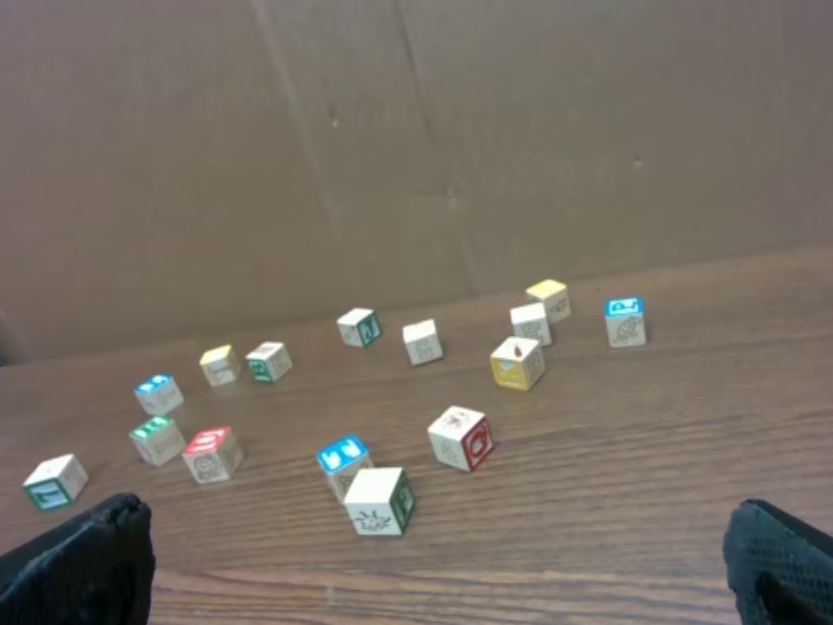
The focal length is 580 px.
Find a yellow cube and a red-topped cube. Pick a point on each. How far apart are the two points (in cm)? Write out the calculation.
Yellow cube: at (515, 362), depth ≈ 44.9 cm
Red-topped cube: at (211, 454), depth ≈ 44.4 cm
Offset across the image ≈ 24.7 cm
Depth offset = 44.9 - 44.4 = 0.5 cm
Straight-line distance = sqrt(offset across the image^2 + depth offset^2) = sqrt(24.7^2 + 0.5^2) = 24.7 cm
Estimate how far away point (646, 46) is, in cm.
51.0
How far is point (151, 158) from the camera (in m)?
0.688
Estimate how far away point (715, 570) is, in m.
0.278
